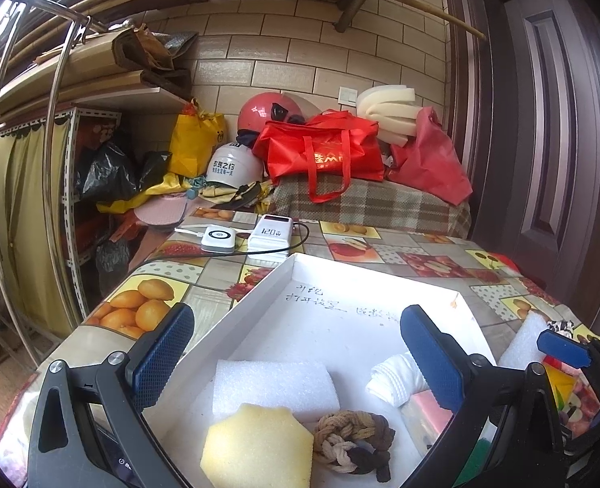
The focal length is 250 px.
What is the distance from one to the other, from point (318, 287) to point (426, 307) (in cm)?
15.5

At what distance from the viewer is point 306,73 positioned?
91.4 cm

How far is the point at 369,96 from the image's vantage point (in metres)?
0.753

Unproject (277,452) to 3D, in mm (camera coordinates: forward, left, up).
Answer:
(100, 12, -114)

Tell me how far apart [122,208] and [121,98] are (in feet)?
1.371

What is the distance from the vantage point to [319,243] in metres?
0.523

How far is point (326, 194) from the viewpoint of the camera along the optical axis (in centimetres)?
74.6

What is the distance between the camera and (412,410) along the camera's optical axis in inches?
5.56

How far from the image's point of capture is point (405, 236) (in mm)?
658

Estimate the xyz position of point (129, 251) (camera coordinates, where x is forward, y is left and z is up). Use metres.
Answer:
(0.748, 0.619, -0.030)

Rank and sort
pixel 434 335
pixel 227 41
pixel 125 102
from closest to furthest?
pixel 434 335
pixel 125 102
pixel 227 41

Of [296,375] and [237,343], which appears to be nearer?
[296,375]

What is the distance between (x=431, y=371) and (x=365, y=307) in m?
0.239

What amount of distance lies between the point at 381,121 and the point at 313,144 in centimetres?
29.0

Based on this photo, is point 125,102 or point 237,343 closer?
point 237,343

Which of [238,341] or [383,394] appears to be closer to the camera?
[383,394]

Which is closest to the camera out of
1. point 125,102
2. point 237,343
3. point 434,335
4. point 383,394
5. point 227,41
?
point 434,335

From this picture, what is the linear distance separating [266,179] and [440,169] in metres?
0.628

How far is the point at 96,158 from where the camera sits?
0.630 m

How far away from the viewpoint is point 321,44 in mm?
864

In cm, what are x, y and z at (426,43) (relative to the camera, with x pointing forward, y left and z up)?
(85.7, -67.3, 105.0)

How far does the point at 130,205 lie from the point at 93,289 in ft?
1.318

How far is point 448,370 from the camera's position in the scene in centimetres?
6.4
